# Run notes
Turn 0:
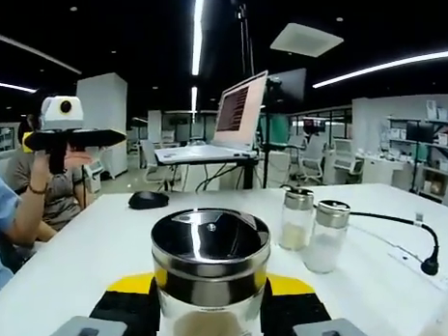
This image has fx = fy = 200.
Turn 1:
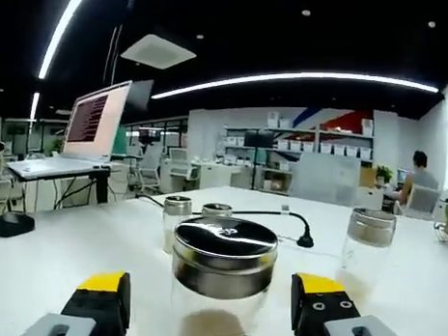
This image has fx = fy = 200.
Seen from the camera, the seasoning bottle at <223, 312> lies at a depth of 0.08m.
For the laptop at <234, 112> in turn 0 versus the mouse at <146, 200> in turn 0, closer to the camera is the mouse.
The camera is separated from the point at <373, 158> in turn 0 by 2.75m.
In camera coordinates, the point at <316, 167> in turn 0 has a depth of 2.74m.
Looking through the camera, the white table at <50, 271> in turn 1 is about 0.17m away.
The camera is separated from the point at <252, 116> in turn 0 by 0.58m.
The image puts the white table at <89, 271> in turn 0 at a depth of 0.20m.
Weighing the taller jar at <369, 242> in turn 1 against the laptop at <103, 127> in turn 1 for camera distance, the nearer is the taller jar.
